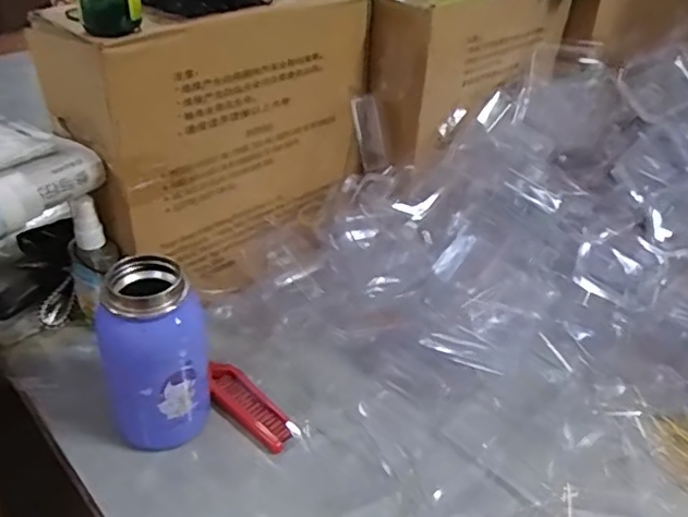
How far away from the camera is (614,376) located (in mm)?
546

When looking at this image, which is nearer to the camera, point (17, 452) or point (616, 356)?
point (616, 356)

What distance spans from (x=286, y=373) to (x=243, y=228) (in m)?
0.16

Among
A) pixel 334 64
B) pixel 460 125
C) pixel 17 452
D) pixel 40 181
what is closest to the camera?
pixel 40 181

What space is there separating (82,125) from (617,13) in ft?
2.12

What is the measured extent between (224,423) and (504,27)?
1.646ft

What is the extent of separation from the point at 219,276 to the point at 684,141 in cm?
50.9

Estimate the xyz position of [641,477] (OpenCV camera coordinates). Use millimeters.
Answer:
(231, 169, 484)

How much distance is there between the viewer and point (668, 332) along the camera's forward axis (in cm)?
60.5

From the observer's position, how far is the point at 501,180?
0.63 m

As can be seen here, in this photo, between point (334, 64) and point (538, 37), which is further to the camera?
point (538, 37)

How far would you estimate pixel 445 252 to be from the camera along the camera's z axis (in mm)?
597

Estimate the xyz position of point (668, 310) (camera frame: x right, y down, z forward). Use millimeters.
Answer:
(322, 51, 619)

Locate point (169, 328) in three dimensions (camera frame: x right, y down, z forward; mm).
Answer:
(-118, 48, 423)

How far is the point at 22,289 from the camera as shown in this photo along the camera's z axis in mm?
613

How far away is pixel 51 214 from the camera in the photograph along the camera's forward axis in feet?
2.23

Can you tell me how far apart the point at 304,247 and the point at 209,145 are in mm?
153

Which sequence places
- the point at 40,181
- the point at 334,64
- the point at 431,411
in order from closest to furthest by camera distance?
the point at 40,181
the point at 431,411
the point at 334,64

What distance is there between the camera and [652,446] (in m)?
0.50

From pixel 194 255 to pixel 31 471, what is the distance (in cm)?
52.3

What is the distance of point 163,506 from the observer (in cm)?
44.7

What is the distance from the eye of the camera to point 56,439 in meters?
0.50

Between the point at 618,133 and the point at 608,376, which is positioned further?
the point at 618,133
